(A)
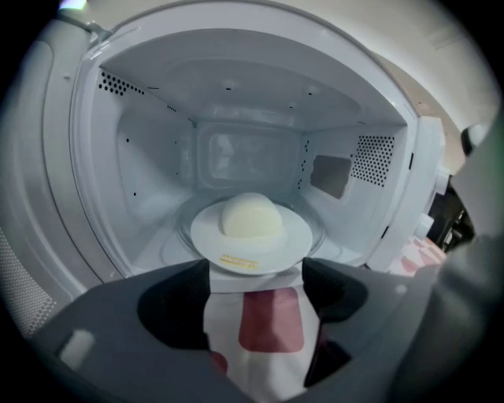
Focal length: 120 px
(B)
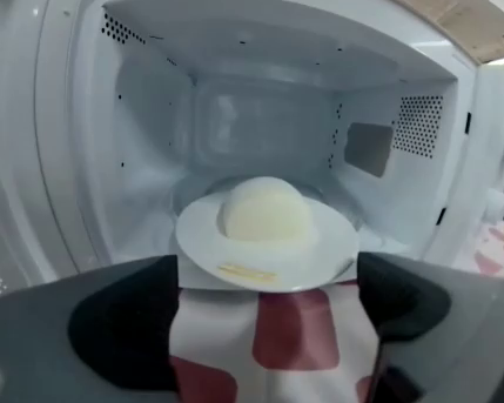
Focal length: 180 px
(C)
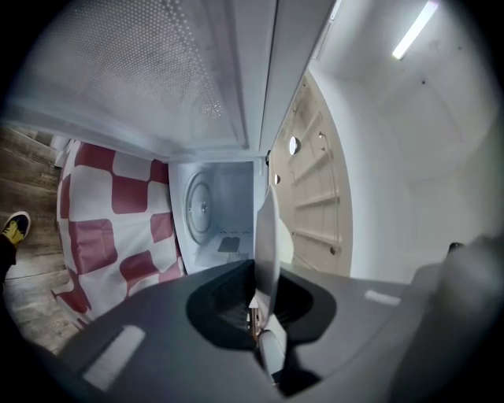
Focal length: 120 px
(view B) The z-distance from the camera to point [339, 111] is 0.294 m.
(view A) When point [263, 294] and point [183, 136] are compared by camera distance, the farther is point [183, 136].
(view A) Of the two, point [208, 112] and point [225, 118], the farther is point [225, 118].
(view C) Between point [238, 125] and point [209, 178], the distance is 0.359 m.
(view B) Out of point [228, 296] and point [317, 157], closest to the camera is point [228, 296].
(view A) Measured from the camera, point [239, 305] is 0.112 m away.
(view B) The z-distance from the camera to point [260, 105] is 0.313 m.
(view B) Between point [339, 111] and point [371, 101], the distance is 0.094 m.
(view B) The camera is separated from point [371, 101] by 0.204 m.
